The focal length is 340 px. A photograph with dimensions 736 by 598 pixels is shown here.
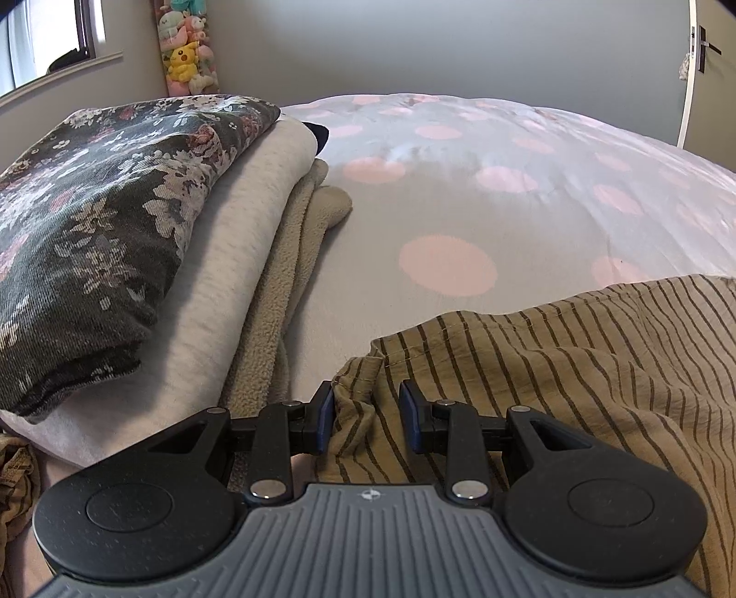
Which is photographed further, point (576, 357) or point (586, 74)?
point (586, 74)

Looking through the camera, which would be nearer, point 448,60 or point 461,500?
point 461,500

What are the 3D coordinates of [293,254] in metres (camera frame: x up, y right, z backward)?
(0.029, -0.043, -0.188)

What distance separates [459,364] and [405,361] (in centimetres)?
2.7

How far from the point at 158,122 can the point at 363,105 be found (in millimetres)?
622

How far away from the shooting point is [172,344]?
101mm

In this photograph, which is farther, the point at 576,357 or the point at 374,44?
the point at 374,44

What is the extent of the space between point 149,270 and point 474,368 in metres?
0.143

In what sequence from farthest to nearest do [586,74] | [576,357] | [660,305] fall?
[586,74], [660,305], [576,357]

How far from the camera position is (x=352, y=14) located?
1121mm

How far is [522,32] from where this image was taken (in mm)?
1022

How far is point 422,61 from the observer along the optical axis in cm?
123.5

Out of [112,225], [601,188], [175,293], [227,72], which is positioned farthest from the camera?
[227,72]

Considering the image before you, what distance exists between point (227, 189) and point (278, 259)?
0.153ft

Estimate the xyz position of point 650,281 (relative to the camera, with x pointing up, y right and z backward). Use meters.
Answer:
(0.019, 0.223, -0.203)

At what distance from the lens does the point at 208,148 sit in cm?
13.9

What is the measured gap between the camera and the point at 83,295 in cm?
7.0

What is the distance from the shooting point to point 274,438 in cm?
7.9

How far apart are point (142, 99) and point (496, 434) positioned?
6.170ft

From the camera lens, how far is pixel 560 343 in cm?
16.6

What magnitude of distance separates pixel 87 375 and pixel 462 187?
0.341 metres

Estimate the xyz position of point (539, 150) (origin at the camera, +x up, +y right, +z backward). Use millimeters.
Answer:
(234, 256, -428)

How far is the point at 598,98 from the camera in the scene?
3.577ft
